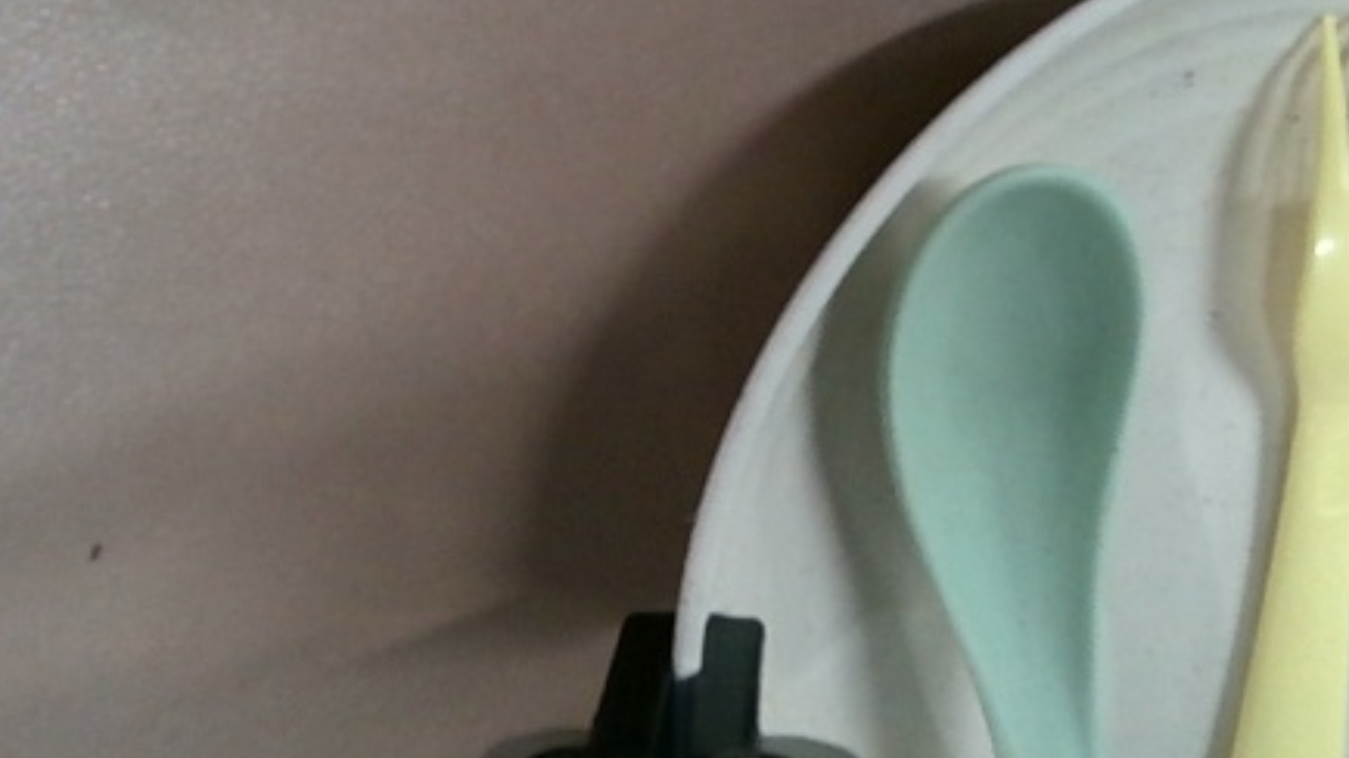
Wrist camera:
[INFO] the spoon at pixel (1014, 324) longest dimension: 7.3 cm
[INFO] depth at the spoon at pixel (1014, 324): 15.8 cm
